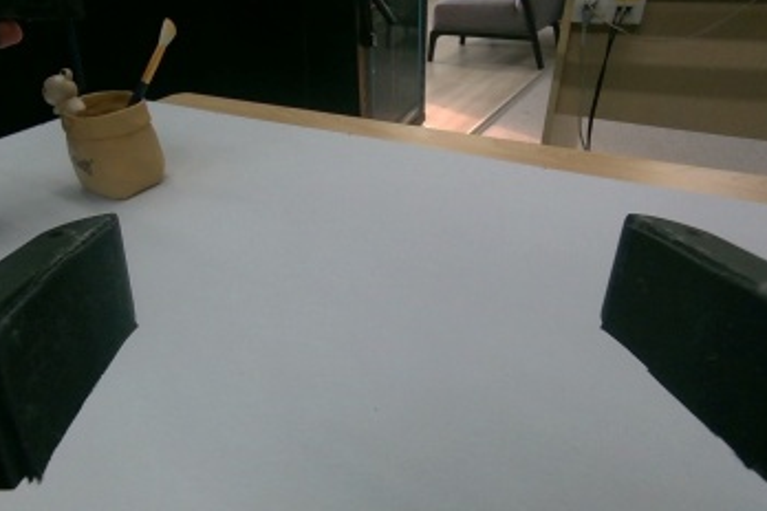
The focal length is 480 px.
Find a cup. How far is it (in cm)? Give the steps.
Position in the image: (113, 142)
Edges: (70, 158), (154, 130)
Size in the image = √((154 − 70)² + (158 − 130)²) = 89 px
True size ≈ 7.5 cm
Depth = focal length × true size / size in the image = 480 × 7.5 / 89 = 40.4 cm
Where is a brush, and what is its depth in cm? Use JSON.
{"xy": [168, 31], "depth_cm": 39.6}
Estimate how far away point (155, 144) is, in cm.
42.9
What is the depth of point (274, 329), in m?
0.274
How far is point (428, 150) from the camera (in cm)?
46.5
